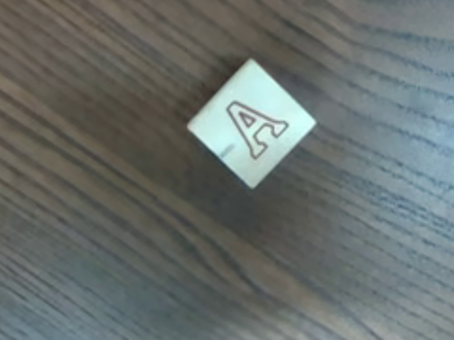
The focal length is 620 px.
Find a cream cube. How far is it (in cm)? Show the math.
Position in the image: (250, 125)
Edges: (218, 157), (285, 90)
Span in pixels = √((285 − 218)² + (157 − 90)²) = 95 px
True span ≈ 3.0 cm
Distance = focal length × true span ÷ span in pixels = 620 × 3.0 ÷ 95 = 19.6 cm
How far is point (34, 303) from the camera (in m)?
0.24
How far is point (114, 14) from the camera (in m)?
0.22
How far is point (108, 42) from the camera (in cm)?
21.7
